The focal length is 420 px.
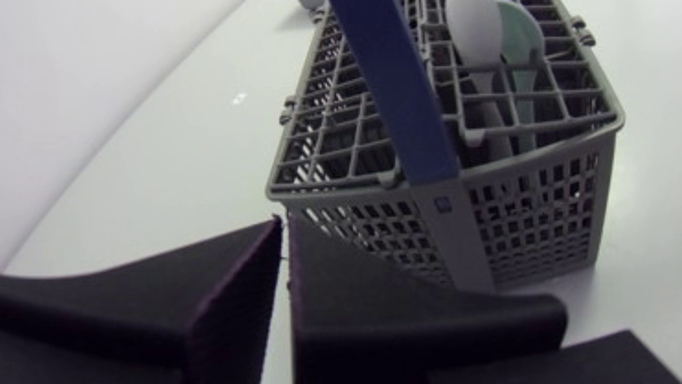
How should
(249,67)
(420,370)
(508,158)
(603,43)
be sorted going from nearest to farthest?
1. (420,370)
2. (508,158)
3. (603,43)
4. (249,67)

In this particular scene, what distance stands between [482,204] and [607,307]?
11.4 cm

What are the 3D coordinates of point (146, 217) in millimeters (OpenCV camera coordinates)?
(-214, 35, 428)

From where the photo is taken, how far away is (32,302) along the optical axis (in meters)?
0.04

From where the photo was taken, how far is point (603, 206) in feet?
0.55

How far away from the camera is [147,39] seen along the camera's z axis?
0.65 m

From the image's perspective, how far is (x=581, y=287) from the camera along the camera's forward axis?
0.21 meters

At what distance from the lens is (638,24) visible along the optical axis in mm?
286

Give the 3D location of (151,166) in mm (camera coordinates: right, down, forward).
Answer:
(-241, -27, 495)

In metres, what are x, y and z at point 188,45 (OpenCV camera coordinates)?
(-0.288, -0.272, 0.712)

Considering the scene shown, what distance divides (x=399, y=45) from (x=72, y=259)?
0.50 metres

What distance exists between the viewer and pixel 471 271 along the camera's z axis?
19.6 centimetres

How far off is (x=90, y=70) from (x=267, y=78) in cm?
33.3

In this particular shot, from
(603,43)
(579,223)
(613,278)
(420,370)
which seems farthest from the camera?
(603,43)

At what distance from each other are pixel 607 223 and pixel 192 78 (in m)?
0.60

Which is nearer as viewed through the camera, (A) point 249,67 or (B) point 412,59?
(B) point 412,59

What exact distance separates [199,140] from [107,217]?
0.16m

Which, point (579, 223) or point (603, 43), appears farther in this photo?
point (603, 43)

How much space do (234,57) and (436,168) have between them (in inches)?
20.77

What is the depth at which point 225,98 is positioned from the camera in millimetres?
524

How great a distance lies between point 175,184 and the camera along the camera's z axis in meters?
0.44

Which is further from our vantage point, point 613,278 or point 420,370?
point 613,278

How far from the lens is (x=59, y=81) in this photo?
0.54 meters
